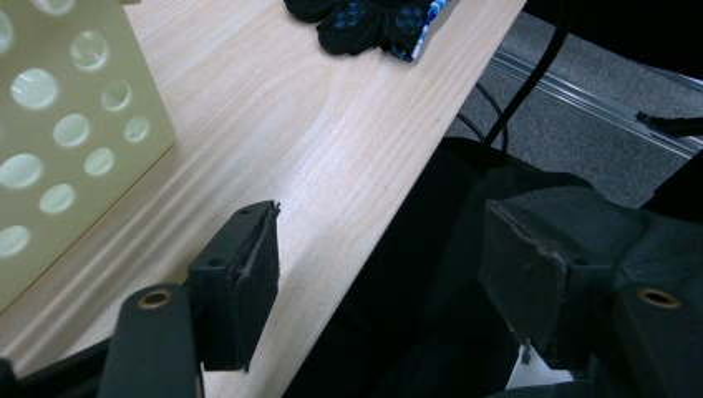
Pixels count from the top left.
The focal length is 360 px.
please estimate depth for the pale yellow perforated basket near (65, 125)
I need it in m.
0.092 m
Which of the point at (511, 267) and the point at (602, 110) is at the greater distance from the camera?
The point at (602, 110)
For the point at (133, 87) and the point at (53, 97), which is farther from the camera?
The point at (133, 87)
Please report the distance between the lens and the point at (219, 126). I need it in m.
0.146 m
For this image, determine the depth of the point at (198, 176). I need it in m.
0.135 m
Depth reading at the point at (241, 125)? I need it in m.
0.148 m
